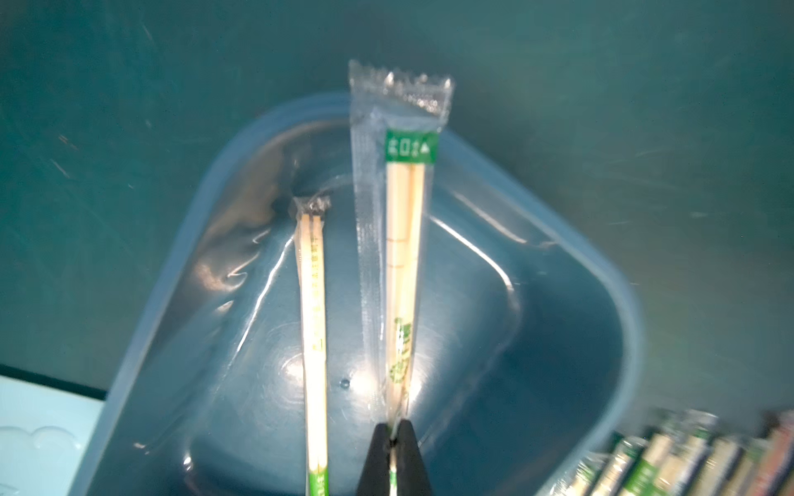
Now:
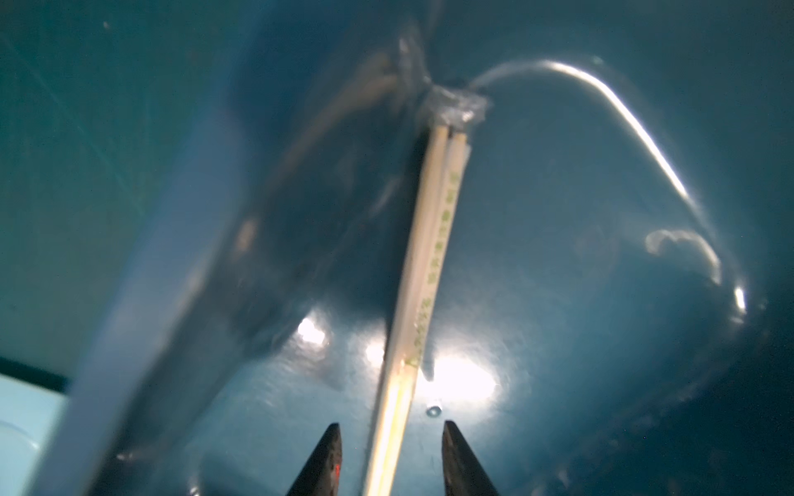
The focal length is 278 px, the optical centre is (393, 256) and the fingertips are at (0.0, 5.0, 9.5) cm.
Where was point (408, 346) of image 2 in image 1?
[312, 335]
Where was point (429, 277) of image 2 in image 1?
[313, 294]
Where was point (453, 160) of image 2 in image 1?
[313, 230]
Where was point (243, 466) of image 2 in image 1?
[221, 444]
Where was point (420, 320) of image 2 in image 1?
[315, 320]
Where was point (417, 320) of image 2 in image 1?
[313, 320]
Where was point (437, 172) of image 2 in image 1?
[305, 236]
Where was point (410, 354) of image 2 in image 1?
[315, 341]
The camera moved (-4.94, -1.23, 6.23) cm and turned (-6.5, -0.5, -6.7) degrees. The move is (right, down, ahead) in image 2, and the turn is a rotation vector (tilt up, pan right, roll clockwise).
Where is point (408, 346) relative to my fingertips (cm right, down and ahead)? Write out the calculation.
Match in image 1: (312, 335)
Lens distortion: small
Corrected for the turn = (312, 335) rotated by (6.5, 0.5, 6.7) degrees = (310, 292)
Parallax in x = 310 − 408 = -98 px
Pixels from centre = 310 − 393 = -83 px
Depth = (focal length × move right − pixels from centre × move ahead) ÷ parallax = (278 × (-4.94) − (-83) × 6.23) ÷ (-98) = (-1373.32 − (-517.09)) ÷ (-98) = -856.23 ÷ (-98) = 8.7 cm
Right of the camera ≈ 0.5 cm
Down from the camera ≈ 2.6 cm
Offset = (right, down, depth) − fingertips = (0.5, 2.6, 8.7) − (0.0, 5.0, 9.5) = (0.5, -2.4, -0.8) cm
Is that point where the fingertips would close? no
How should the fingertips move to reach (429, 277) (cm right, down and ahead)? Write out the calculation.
Match in image 1: (313, 294)
Lens distortion: small
Corrected for the turn = (313, 294) rotated by (6.5, 0.5, 6.7) degrees = (314, 253)
Parallax in x = 314 − 429 = -115 px
Pixels from centre = 314 − 393 = -79 px
Depth = (focal length × move right − pixels from centre × move ahead) ÷ parallax = (278 × (-4.94) − (-79) × 6.23) ÷ (-115) = (-1373.32 − (-492.17)) ÷ (-115) = -881.15 ÷ (-115) = 7.7 cm
Right of the camera = (x − centre x) × depth ÷ focal length = (429 − 393) × 7.7 ÷ 278 = 1.0 cm
Down from the camera = (y − centre y) × depth ÷ focal length = (277 − 256) × 7.7 ÷ 278 = 0.6 cm
Offset = (right, down, depth) − fingertips = (1.0, 0.6, 7.7) − (0.0, 5.0, 9.5) = (1.0, -4.4, -1.8) cm
Is that point where the fingertips would close? no
